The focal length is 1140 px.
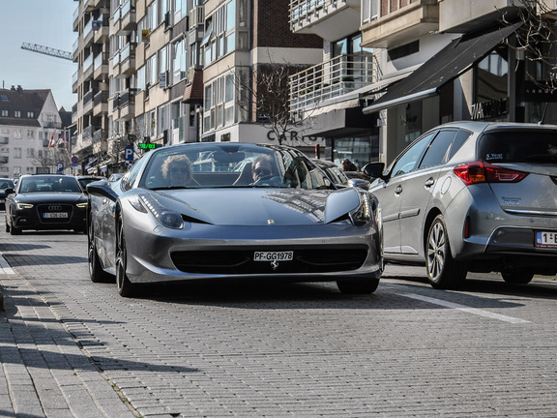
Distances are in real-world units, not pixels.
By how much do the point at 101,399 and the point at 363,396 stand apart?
1179 mm

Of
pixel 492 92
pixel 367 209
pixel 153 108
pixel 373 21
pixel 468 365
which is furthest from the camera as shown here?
pixel 153 108

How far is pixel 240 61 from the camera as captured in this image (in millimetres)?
51098

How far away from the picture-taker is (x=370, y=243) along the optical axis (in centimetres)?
925

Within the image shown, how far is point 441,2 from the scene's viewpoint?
1068 inches

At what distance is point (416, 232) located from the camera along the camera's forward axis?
1169cm

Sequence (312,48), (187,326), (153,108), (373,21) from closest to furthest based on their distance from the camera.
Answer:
(187,326), (373,21), (312,48), (153,108)

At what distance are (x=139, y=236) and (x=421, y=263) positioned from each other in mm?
3761

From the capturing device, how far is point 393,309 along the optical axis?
8.73m

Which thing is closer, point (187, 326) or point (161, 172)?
point (187, 326)

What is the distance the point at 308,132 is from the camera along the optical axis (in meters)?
42.0

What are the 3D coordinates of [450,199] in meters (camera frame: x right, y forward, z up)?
(1.61, 10.69, 0.09)

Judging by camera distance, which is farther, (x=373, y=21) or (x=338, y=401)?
(x=373, y=21)

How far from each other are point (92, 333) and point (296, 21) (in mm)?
35015

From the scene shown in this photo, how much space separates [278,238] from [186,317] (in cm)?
116

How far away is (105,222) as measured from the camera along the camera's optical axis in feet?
35.2

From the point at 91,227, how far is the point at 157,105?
59792mm

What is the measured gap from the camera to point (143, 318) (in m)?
8.11

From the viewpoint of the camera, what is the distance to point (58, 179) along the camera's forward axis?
2872 centimetres

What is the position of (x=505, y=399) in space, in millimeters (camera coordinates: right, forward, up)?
(1025, 5165, -859)

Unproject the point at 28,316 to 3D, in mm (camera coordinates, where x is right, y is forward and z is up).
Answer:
(-1813, 8294, -782)

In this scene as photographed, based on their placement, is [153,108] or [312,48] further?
[153,108]

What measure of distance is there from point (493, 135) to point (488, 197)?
0.64 metres
